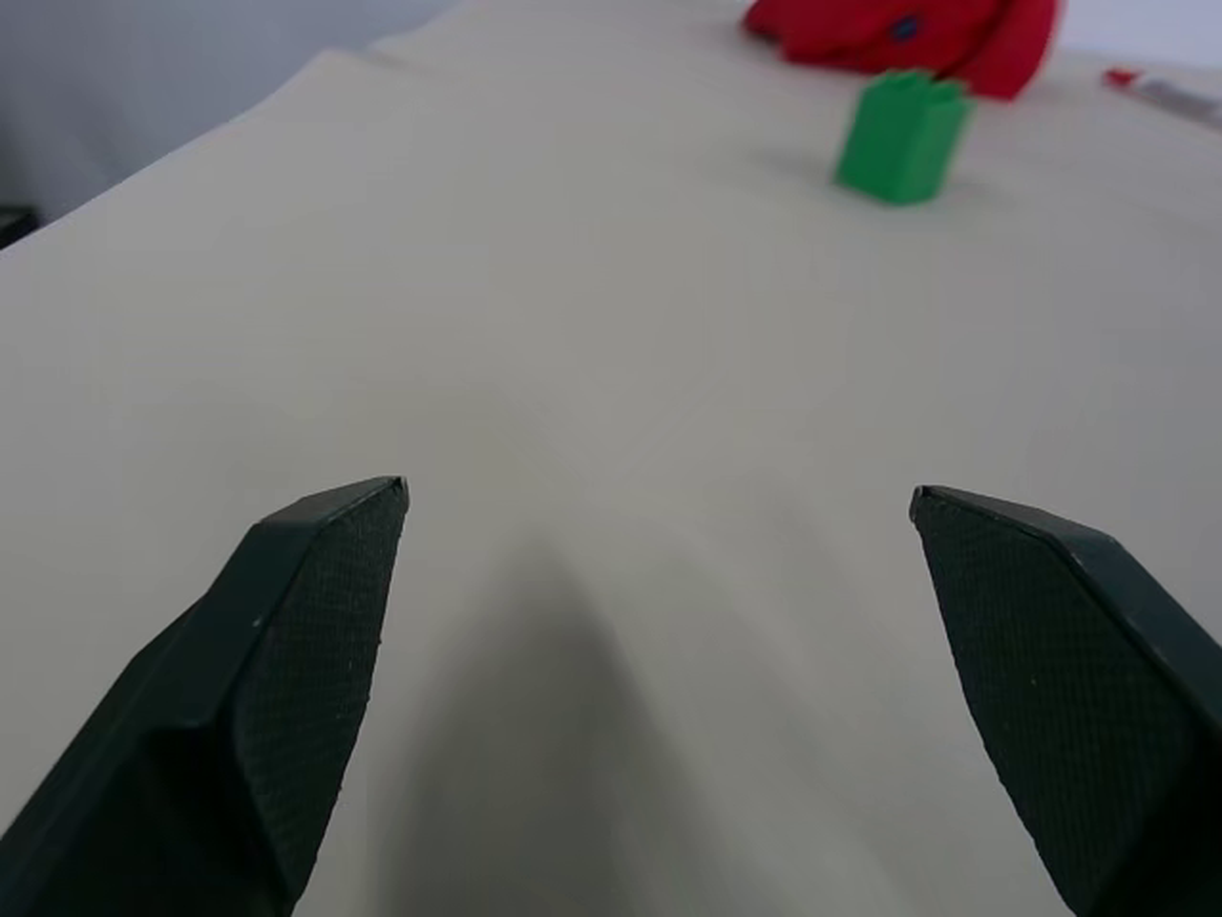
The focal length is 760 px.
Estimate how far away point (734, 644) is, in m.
0.122
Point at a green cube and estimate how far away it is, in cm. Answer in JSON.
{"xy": [909, 119], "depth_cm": 26.7}
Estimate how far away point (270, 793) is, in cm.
6.2
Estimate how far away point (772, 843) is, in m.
0.100
